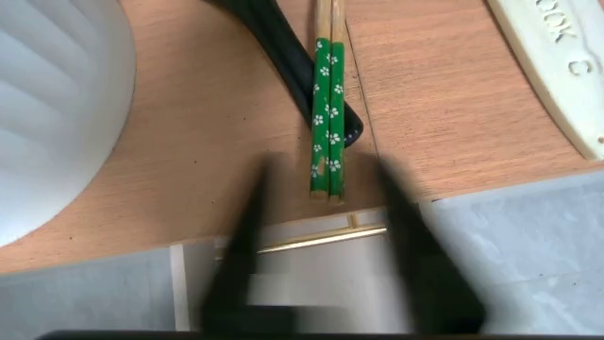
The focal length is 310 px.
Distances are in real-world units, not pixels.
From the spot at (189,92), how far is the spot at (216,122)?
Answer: 24 millimetres
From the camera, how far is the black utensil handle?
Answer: 155 millimetres
